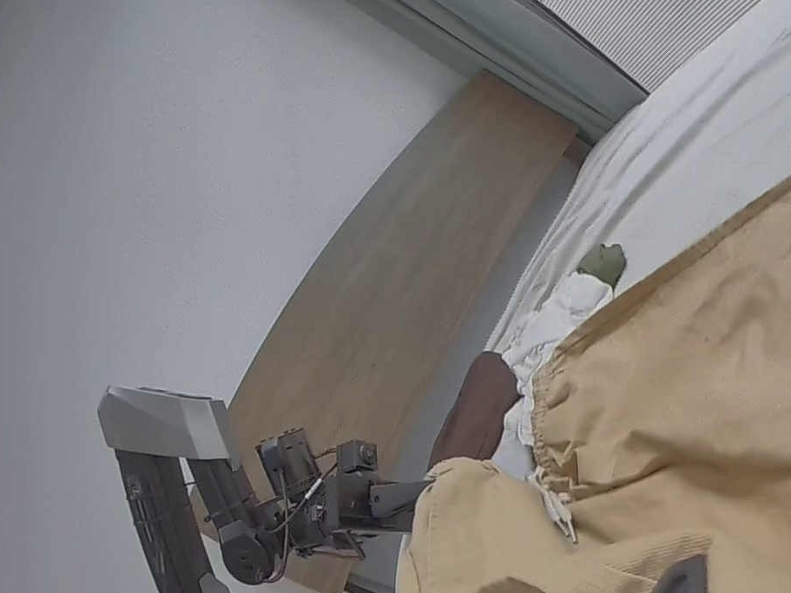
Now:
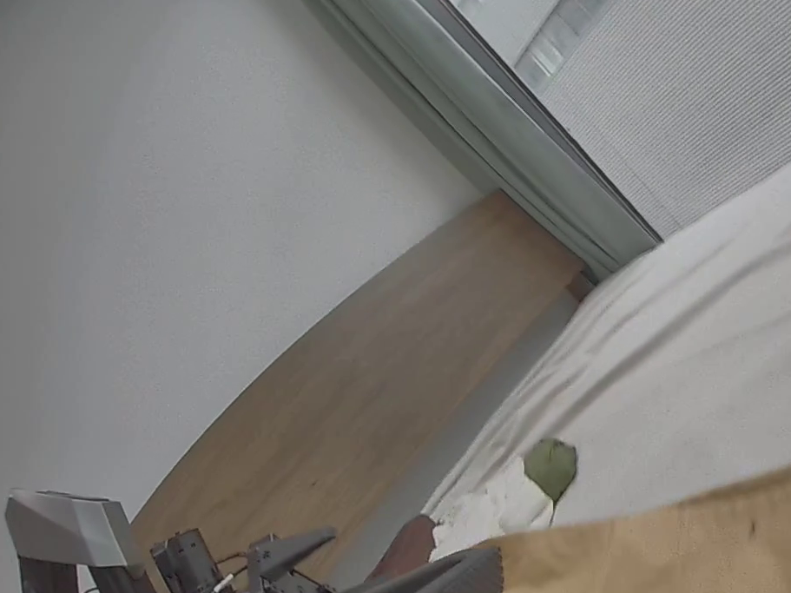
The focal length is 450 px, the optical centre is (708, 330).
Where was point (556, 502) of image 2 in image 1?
[614, 284]
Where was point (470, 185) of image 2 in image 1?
[453, 72]
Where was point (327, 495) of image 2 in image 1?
[388, 373]
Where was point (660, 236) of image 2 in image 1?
[647, 88]
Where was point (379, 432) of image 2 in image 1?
[423, 308]
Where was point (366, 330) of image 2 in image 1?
[390, 220]
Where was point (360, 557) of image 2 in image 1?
[429, 423]
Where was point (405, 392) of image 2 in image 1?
[438, 268]
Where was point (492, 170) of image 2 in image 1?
[475, 52]
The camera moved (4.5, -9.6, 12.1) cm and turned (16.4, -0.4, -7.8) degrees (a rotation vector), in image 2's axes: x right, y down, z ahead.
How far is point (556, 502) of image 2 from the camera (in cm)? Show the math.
Match in image 1: (614, 284)
Lens distortion: too large to triangulate
Depth by eye ≈ 47.1 cm
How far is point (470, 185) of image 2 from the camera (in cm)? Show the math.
Match in image 1: (453, 72)
Lens distortion: too large to triangulate
Depth by eye ≈ 134.2 cm
